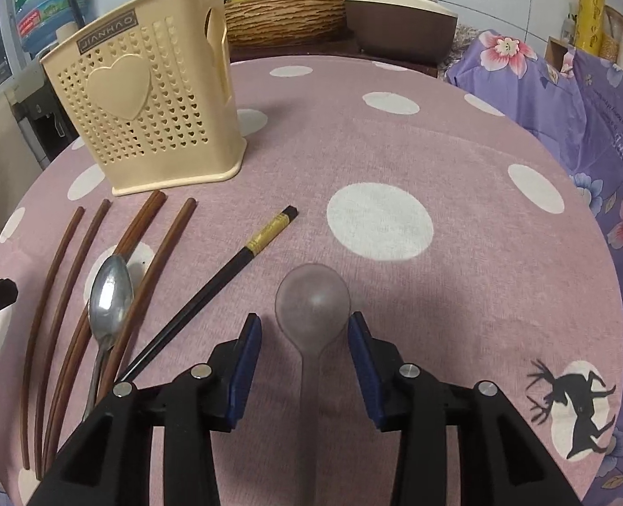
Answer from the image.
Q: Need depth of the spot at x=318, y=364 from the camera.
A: 0.120 meters.
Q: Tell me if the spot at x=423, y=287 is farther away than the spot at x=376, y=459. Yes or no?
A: Yes.
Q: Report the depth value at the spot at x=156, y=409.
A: 0.062 meters.
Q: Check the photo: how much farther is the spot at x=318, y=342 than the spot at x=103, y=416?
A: 0.071 meters.
